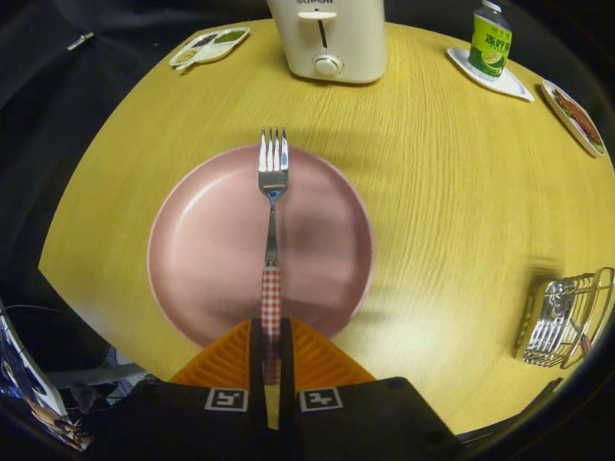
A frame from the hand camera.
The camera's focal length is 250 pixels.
(1) How far away does point column 226, row 347 sit from the point where this was shot? (Unit: millimetres)
Solution: 105 mm
(2) Tell me how far it is between point column 73, row 267 and point column 351, row 265. (Unit: millimetres)
Solution: 383 mm
(3) Pick the farther one: point column 412, row 232 or point column 289, row 399.
Solution: point column 412, row 232
(4) Check which of point column 229, row 42 and point column 73, row 267 is farther from the camera.
Solution: point column 229, row 42
